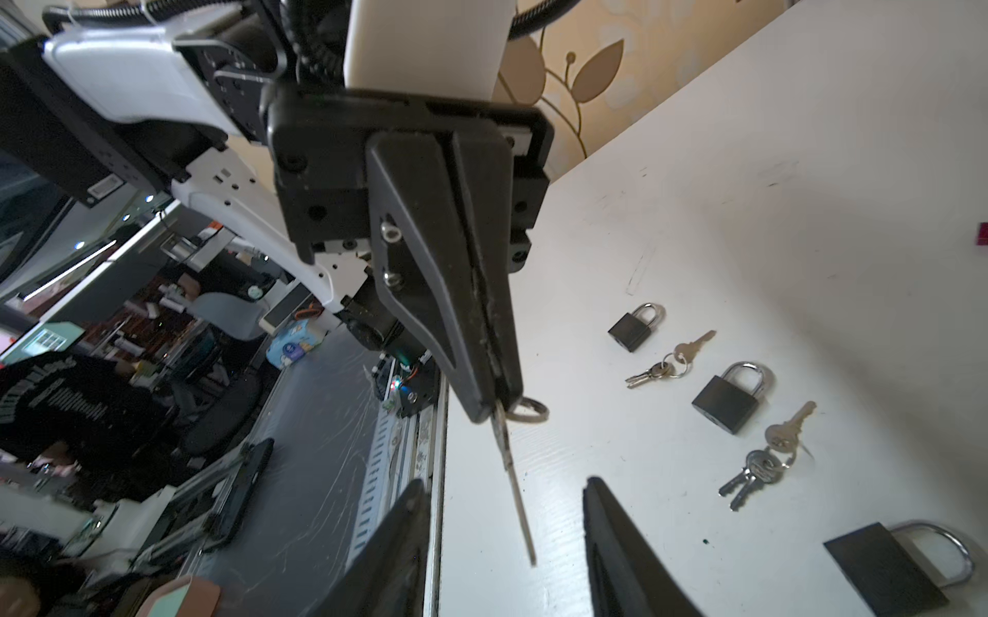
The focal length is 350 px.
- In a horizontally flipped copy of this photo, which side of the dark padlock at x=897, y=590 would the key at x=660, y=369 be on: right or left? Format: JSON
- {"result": "right"}
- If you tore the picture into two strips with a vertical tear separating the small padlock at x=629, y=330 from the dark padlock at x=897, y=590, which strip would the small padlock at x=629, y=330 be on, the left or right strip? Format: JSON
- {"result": "left"}
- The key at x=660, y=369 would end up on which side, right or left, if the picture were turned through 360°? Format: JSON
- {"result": "right"}
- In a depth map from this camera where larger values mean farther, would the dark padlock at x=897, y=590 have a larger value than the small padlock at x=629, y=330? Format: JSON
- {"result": "no"}
